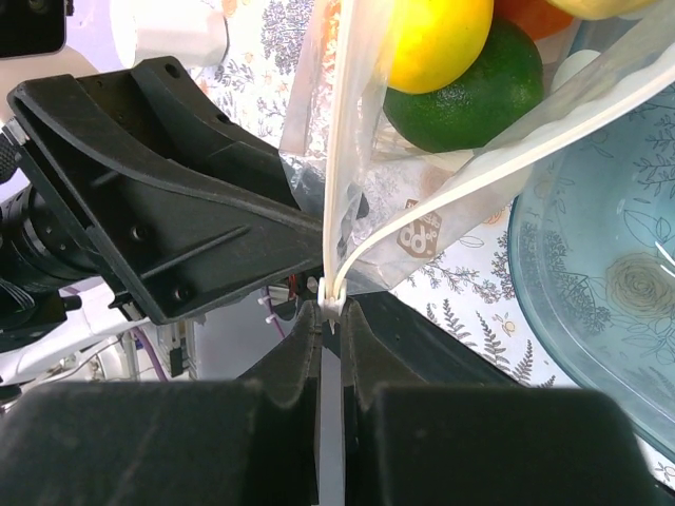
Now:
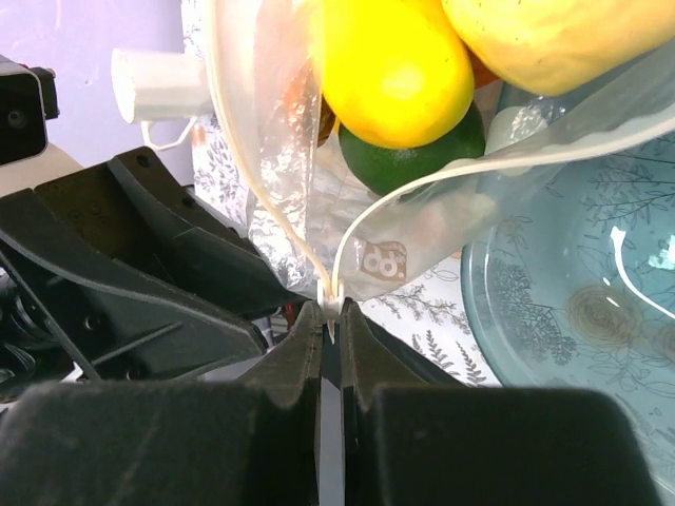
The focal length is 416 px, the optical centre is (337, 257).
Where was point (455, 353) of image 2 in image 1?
[473, 323]
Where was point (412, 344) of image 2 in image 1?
[427, 313]
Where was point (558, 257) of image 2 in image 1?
[600, 223]
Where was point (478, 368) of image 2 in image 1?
[497, 339]
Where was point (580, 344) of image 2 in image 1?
[616, 314]
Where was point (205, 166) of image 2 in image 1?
hidden
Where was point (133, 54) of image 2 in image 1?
out of view
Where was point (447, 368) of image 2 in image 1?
[463, 338]
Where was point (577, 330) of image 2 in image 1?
[614, 300]
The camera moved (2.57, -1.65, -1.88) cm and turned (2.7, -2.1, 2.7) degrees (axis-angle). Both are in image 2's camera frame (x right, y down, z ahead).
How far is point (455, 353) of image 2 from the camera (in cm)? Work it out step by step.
In image 1: (473, 323)
Lens distortion: small
Without the rotation = (473, 323) rotated by (-2.7, 2.1, -2.7) degrees = (495, 337)
Disparity in x = 495 - 455 = 40 px
Pixels from centre = 495 - 337 = 158 px
Depth = (focal length * move right - pixels from centre * move ahead) / disparity = (416 * 2.57 - 158 * (-1.88)) / 40 = (1069.12 - (-297.04)) / 40 = 1366.16 / 40 = 34.2 cm
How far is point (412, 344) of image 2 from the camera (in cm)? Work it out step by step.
In image 1: (427, 313)
Lens distortion: small
Without the rotation = (427, 313) rotated by (-2.7, 2.1, -2.7) degrees = (447, 329)
Disparity in x = 447 - 412 = 35 px
Pixels from centre = 447 - 337 = 110 px
Depth = (focal length * move right - pixels from centre * move ahead) / disparity = (416 * 2.57 - 110 * (-1.88)) / 35 = (1069.12 - (-206.8)) / 35 = 1275.92 / 35 = 36.5 cm
